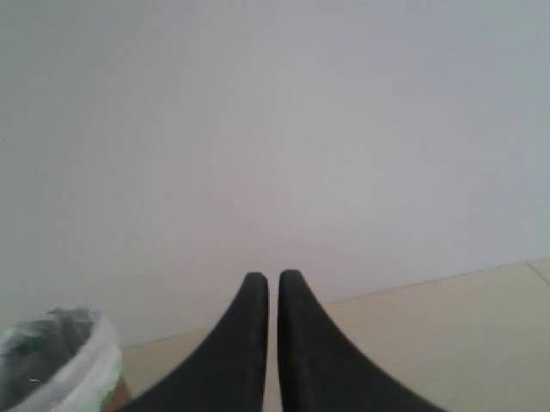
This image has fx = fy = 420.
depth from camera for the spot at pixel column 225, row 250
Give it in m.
0.86 meters

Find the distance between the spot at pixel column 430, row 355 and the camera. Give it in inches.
28 inches

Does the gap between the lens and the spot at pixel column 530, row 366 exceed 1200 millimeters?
No

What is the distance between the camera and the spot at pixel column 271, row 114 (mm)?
728 millimeters

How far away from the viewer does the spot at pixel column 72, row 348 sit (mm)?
699 millimeters

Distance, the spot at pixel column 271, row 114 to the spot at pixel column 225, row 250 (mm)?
300 millimeters

